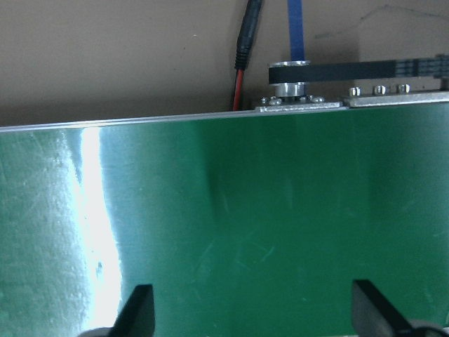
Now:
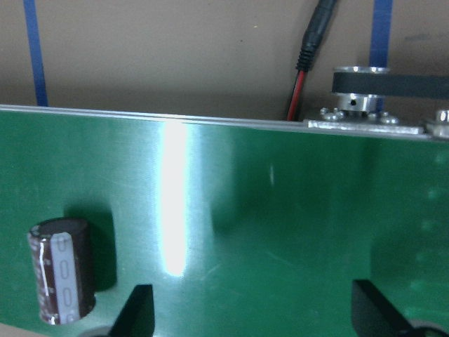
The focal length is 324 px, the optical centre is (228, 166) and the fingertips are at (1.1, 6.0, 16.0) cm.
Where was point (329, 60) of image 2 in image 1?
[260, 59]
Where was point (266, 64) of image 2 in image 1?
[208, 66]
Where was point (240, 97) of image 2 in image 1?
[189, 97]
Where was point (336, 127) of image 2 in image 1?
[281, 109]
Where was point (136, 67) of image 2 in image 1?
[85, 79]
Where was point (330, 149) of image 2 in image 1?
[279, 127]
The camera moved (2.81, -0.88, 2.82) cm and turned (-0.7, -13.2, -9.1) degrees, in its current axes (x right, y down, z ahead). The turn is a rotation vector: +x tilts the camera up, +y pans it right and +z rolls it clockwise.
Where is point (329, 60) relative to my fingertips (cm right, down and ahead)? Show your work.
In image 1: (260, 59)
Lens distortion: small
Corrected for the turn = (260, 59) rotated by (0.7, 13.2, 9.1) degrees = (357, 61)
Disparity in x = 357 - 329 = 28 px
Pixels from centre = 357 - 228 = 129 px
Depth = (focal length * move right - pixels from centre * move ahead) / disparity = (324 * 2.81 - 129 * 2.82) / 28 = (910.44 - 363.78) / 28 = 546.66 / 28 = 19.5 cm
Right of the camera = (x - centre x) * depth / focal length = (329 - 228) * 19.5 / 324 = 6.1 cm
Down from the camera = (y - centre y) * depth / focal length = (60 - 166) * 19.5 / 324 = -6.4 cm
From the fingertips = (right, down, depth) - fingertips = (6.1, -6.4, 19.5) - (1.1, 6.0, 16.0) = (5.0, -12.4, 3.5) cm
Between the fingers? no
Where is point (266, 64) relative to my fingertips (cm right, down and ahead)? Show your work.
In image 1: (208, 66)
Lens distortion: small
Corrected for the turn = (208, 66) rotated by (0.7, 13.2, 9.1) degrees = (300, 64)
Disparity in x = 300 - 266 = 34 px
Pixels from centre = 300 - 228 = 72 px
Depth = (focal length * move right - pixels from centre * move ahead) / disparity = (324 * 2.81 - 72 * 2.82) / 34 = (910.44 - 203.04) / 34 = 707.4 / 34 = 20.8 cm
Right of the camera = (x - centre x) * depth / focal length = (266 - 228) * 20.8 / 324 = 2.4 cm
Down from the camera = (y - centre y) * depth / focal length = (64 - 166) * 20.8 / 324 = -6.5 cm
From the fingertips = (right, down, depth) - fingertips = (2.4, -6.5, 20.8) - (1.1, 6.0, 16.0) = (1.3, -12.5, 4.8) cm
Between the fingers? no
